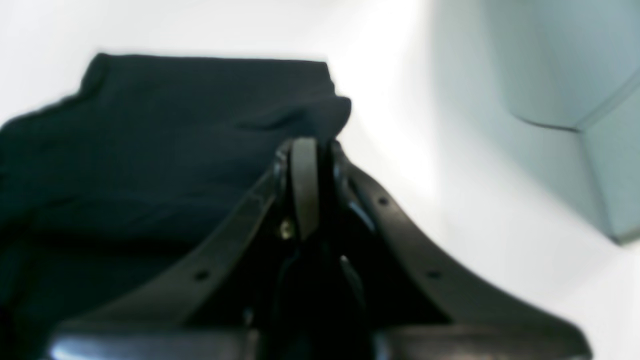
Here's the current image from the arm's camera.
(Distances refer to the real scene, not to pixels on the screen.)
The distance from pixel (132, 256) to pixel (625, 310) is 31.2 cm.
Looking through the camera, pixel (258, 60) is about 22.4 cm away.
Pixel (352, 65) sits 25.3 cm from the camera.
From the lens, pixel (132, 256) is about 15.5 cm away.
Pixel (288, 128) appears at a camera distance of 19.7 cm.
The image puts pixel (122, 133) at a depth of 18.5 cm.
